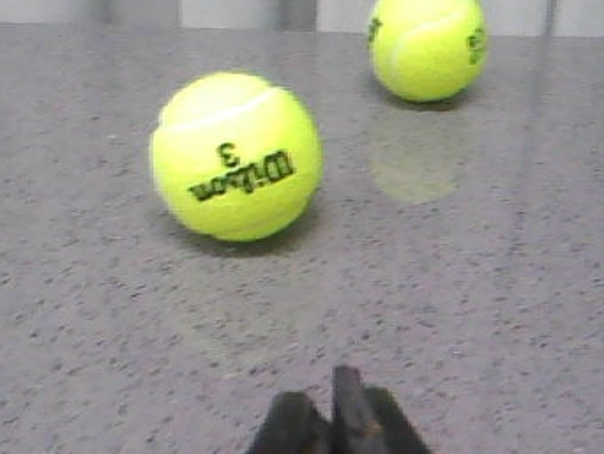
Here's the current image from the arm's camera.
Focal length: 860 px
Input: which is deeper the surface at x=327, y=89 or the surface at x=528, y=246
Output: The surface at x=327, y=89 is farther.
Input: For the surface at x=166, y=184 and the surface at x=546, y=168, whose distance to the camera is larger?
Output: The surface at x=546, y=168, I'd say.
Input: how far is the surface at x=13, y=260 from the surface at x=546, y=168 in real life
Output: Around 25.2 cm, point to point.
Input: Depth estimate for the surface at x=15, y=416, please.
Output: Somewhere near 27.0 cm.
Input: What's the depth to the surface at x=525, y=66?
Output: Roughly 55.5 cm.
Input: Depth reading at the surface at x=13, y=260?
Output: Around 34.7 cm.
Input: What's the as-the-crow-flies distance from the surface at x=525, y=66 to the surface at x=528, y=246?
Output: I'd say 22.7 cm.
